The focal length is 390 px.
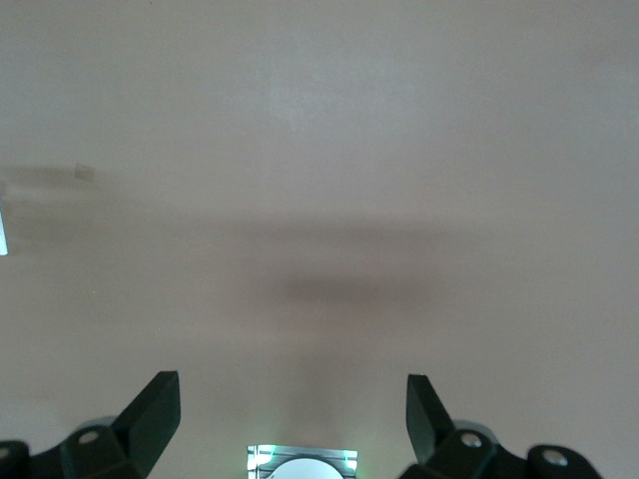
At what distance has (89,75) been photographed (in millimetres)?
549

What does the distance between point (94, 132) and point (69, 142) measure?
43mm

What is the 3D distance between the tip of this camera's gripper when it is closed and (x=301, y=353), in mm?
499

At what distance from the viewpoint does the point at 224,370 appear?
658mm

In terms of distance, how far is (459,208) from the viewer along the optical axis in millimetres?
579

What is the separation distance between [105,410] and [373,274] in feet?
1.76

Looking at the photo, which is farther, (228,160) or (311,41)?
(228,160)

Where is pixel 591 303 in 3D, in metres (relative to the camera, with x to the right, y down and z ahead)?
(0.428, 0.100, 0.608)

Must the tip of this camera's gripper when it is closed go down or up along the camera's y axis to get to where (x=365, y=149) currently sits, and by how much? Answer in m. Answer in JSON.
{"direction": "up", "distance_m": 0.193}

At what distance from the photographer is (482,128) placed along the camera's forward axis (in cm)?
55.0

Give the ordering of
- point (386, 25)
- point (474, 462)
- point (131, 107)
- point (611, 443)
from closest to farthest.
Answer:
point (474, 462)
point (386, 25)
point (131, 107)
point (611, 443)

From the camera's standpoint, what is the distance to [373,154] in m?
0.56

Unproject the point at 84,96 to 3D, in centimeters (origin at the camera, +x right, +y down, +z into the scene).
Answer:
(-34.6, -21.1, 55.6)

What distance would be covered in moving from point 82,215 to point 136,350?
0.24m

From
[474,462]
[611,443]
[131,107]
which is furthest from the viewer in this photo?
[611,443]

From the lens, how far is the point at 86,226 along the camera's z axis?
0.60 m

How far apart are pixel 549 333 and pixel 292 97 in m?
0.55

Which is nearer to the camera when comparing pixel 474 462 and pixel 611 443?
pixel 474 462

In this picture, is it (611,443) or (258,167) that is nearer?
(258,167)

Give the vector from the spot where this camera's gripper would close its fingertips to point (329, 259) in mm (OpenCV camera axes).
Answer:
(23, -30, 440)

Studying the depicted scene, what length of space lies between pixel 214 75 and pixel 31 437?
72.5cm

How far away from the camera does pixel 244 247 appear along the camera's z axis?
604 mm

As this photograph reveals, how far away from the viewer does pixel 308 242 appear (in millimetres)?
599

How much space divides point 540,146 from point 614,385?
0.43 m

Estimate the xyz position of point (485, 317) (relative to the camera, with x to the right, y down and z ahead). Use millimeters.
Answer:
(263, 124, 619)

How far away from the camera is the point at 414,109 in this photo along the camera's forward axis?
547mm

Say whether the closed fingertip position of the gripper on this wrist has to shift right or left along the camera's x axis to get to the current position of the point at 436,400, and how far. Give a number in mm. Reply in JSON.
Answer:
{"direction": "right", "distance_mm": 48}
